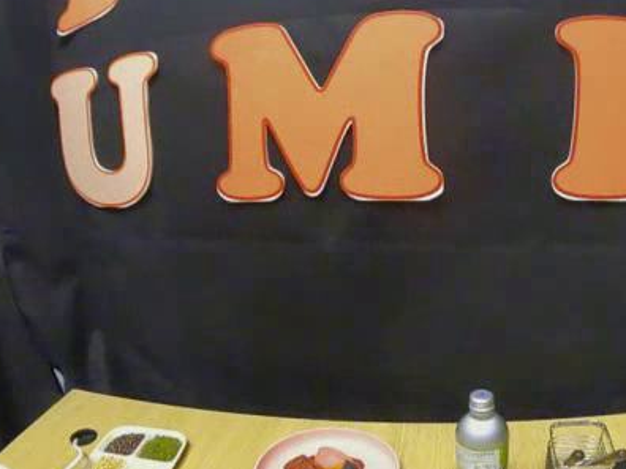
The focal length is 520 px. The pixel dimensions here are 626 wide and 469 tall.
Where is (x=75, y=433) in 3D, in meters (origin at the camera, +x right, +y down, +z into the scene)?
(-0.479, 0.391, 0.828)

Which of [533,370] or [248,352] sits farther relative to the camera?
[248,352]

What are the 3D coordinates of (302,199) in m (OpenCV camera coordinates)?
(-0.018, -0.063, 0.827)

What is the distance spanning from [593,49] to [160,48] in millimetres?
722

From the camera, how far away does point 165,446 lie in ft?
2.48

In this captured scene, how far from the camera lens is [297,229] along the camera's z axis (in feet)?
2.77

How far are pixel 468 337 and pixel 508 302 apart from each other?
94mm

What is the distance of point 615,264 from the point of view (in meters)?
0.67

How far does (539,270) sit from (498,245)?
77 millimetres

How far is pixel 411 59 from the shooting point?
70.5cm

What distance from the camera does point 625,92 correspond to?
61.6cm

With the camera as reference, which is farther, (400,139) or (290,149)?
(290,149)

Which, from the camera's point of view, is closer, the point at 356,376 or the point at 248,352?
the point at 356,376

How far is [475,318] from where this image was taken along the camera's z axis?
2.527 ft

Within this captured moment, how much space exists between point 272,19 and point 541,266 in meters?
0.62

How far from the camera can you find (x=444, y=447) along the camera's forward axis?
68.4cm

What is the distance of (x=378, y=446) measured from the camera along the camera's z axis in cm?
68.1
